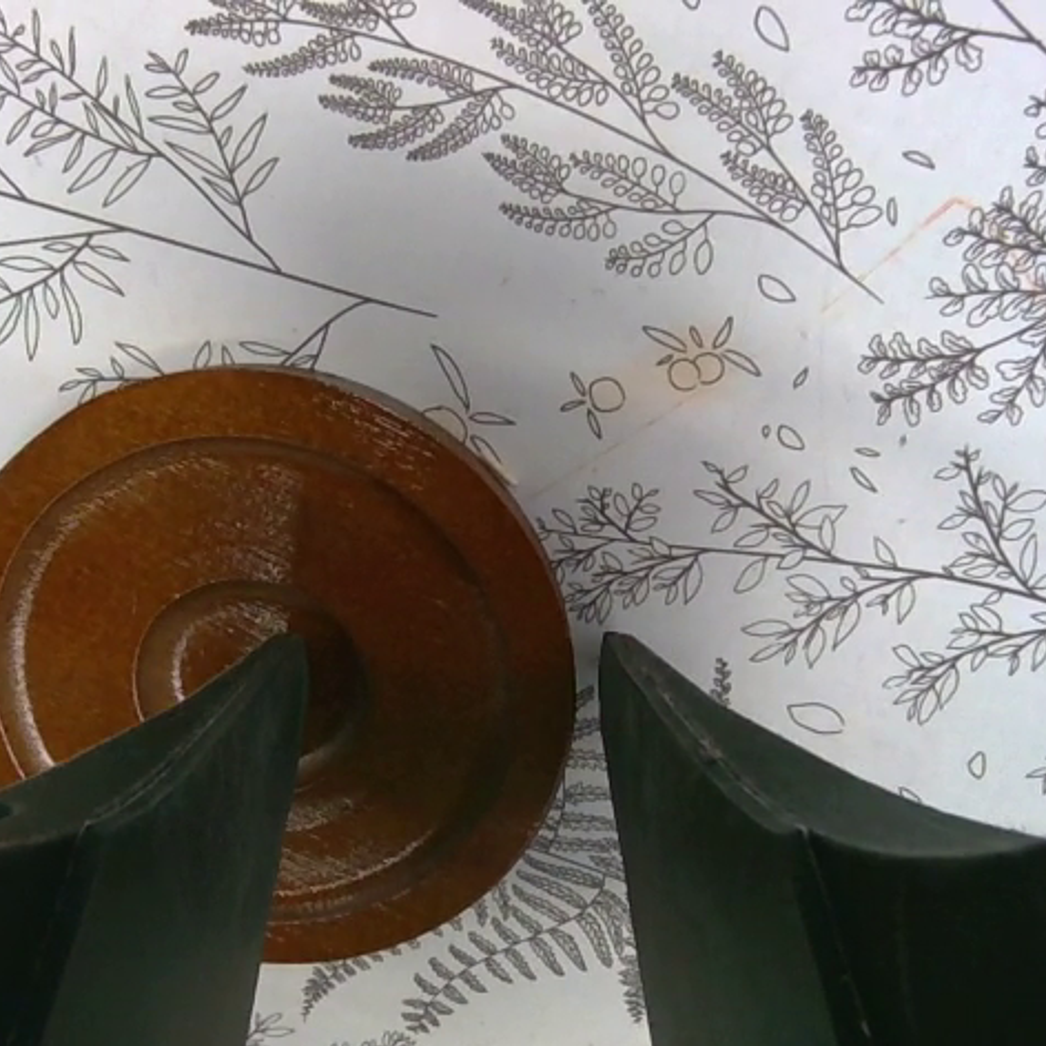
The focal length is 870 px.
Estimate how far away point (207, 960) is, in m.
0.091
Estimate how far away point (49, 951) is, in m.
0.058
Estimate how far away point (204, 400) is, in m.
0.135
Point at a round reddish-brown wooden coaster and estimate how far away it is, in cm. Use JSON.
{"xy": [209, 510], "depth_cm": 14.0}
